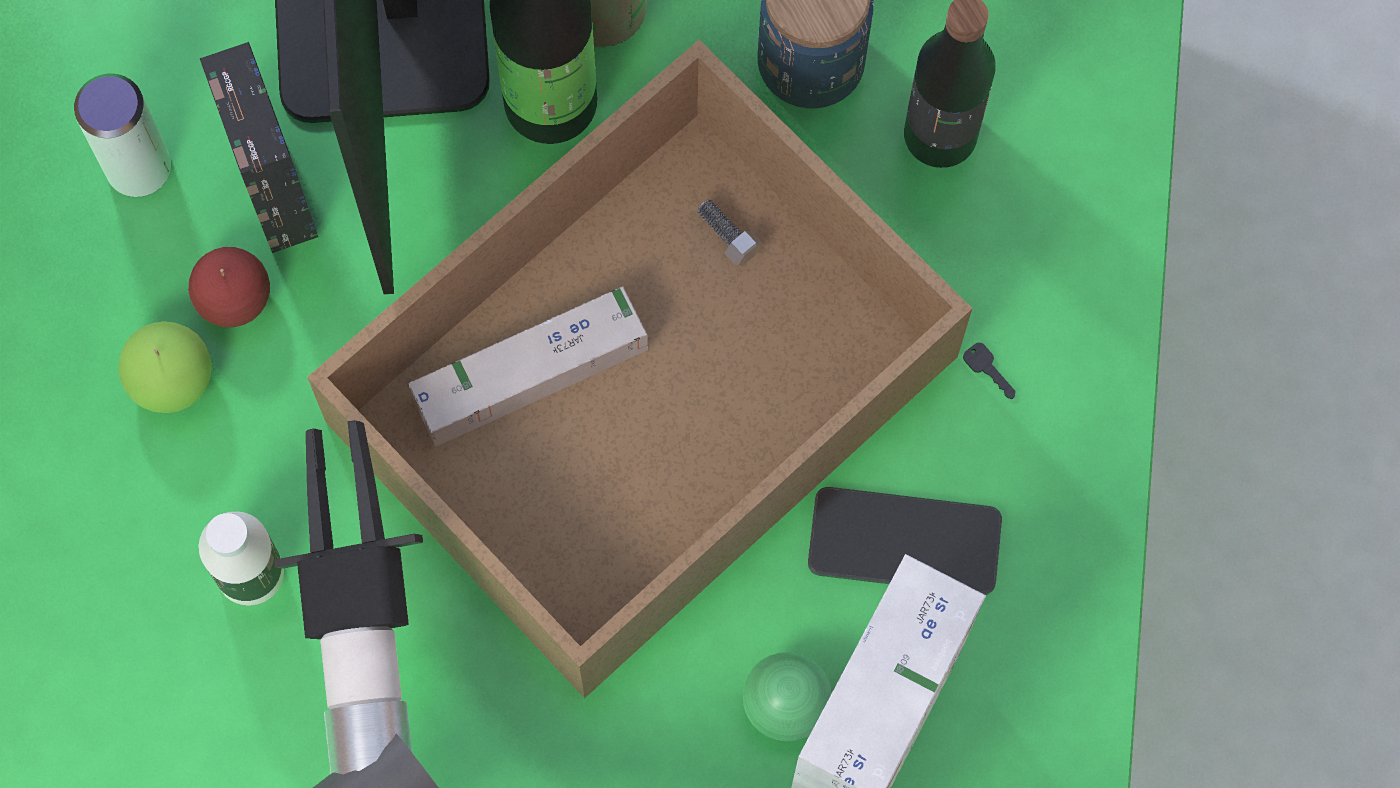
The depth of the box located at (259, 146) is 2.15m.
The estimated distance from the bottle located at (241, 558) to the can located at (122, 134) is 0.34m.
The surface at (1030, 508) sits 2.25m from the camera.
From the look of it, the bottle located at (241, 558) is 2.13m from the camera.
Along the camera's viewing axis, the can located at (122, 134) is 2.20m out.
